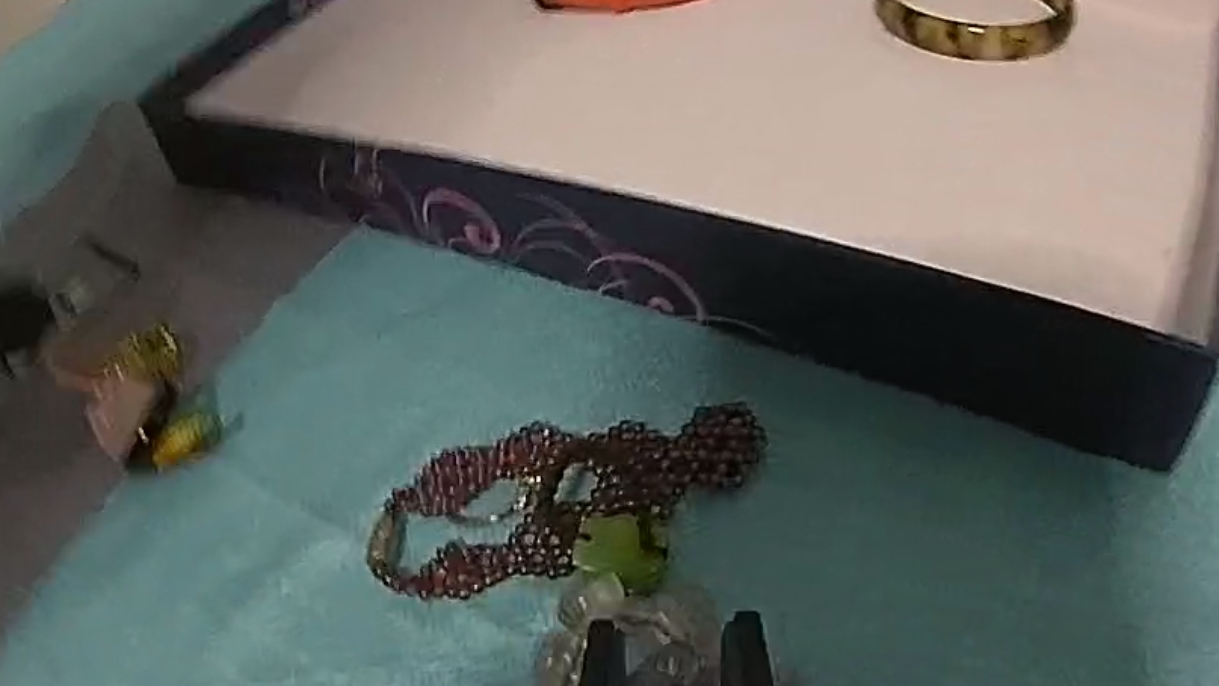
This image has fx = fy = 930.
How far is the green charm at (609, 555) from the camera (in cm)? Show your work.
Actual size ≈ 1.5 cm
Opposite edges: (574, 555), (666, 555)
Size in pixels = 666 − 574 = 92 px
Depth = focal length × actual size ÷ size in pixels = 930 × 1.5 ÷ 92 = 15.2 cm
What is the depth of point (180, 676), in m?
0.150
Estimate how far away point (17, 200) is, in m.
0.287
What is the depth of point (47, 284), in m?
0.242
